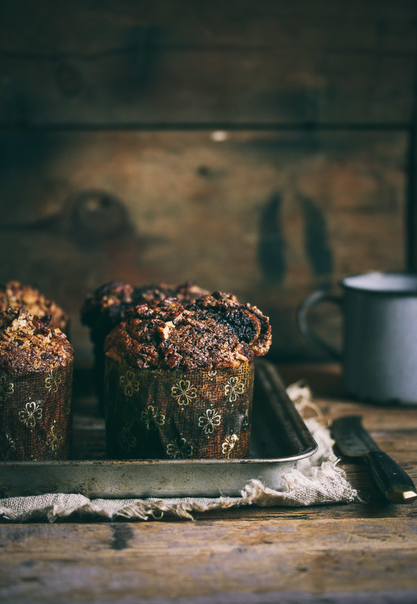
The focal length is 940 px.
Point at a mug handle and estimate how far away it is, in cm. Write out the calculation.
Pixel: (305, 322)
Opposite edges: (313, 291), (325, 351)
Apparent size = √((325 − 313)² + (351 − 291)²) = 61 px
Physical size ≈ 4.0 cm
Depth = focal length × physical size ÷ apparent size = 940 × 4.0 ÷ 61 = 61.6 cm
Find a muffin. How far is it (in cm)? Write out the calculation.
Pixel: (183, 378)
Opposite edges: (126, 457), (238, 301)
Apparent size = √((238 − 126)² + (457 − 301)²) = 192 px
Physical size ≈ 9.4 cm
Depth = focal length × physical size ÷ apparent size = 940 × 9.4 ÷ 192 = 46.0 cm
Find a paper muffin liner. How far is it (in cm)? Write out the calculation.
Pixel: (177, 412)
Opposite edges: (105, 412), (251, 412)
Apparent size = 251 − 105 = 146 px
Physical size ≈ 7.1 cm
Depth = focal length × physical size ÷ apparent size = 940 × 7.1 ÷ 146 = 45.7 cm
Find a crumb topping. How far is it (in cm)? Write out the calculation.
Pixel: (190, 334)
Opposite edges: (105, 340), (270, 329)
Apparent size = √((270 − 105)² + (340 − 329)²) = 165 px
Physical size ≈ 8.2 cm
Depth = focal length × physical size ÷ apparent size = 940 × 8.2 ÷ 165 = 46.7 cm
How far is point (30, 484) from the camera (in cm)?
43.9
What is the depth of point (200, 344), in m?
0.46
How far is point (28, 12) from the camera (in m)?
0.67
